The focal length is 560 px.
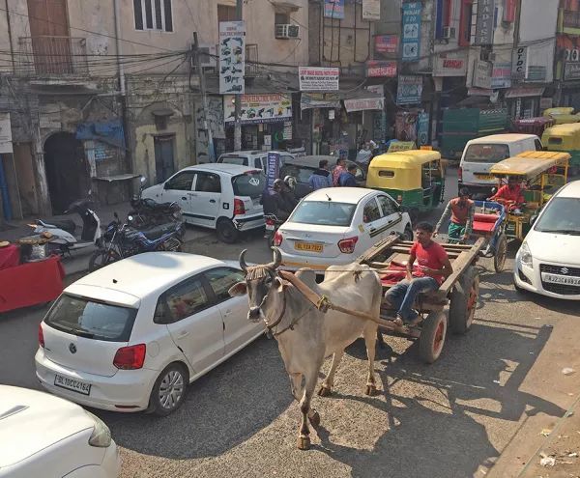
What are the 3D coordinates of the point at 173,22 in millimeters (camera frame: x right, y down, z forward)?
(-4030, -7492, 19359)

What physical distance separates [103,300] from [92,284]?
42 centimetres

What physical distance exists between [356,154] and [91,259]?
18.3 m

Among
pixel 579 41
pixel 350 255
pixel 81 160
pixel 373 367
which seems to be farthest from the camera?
pixel 579 41

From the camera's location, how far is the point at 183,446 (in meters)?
5.84

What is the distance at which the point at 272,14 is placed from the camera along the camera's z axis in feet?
77.3

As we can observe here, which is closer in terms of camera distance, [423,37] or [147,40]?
[147,40]

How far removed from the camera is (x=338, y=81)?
26688mm

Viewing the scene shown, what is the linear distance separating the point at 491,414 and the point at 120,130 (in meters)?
15.2

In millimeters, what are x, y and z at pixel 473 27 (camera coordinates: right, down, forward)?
(10041, -11604, 30672)

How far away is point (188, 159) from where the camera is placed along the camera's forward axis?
2103 cm

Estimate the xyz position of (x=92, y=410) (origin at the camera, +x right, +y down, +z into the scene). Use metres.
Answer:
(-2.33, 2.03, 6.59)

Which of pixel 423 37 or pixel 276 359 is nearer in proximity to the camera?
pixel 276 359

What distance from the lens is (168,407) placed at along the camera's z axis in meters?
6.36

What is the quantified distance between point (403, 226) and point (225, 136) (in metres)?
10.9

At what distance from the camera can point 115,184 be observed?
60.5 feet

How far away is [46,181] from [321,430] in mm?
13767

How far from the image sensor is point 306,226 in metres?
10.0

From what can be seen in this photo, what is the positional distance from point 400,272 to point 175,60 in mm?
14877

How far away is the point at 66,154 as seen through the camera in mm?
17531

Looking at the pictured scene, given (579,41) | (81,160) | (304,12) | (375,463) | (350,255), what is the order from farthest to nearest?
(579,41) > (304,12) > (81,160) > (350,255) > (375,463)

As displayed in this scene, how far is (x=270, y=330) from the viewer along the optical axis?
5328 mm

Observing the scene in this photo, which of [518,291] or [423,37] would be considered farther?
[423,37]
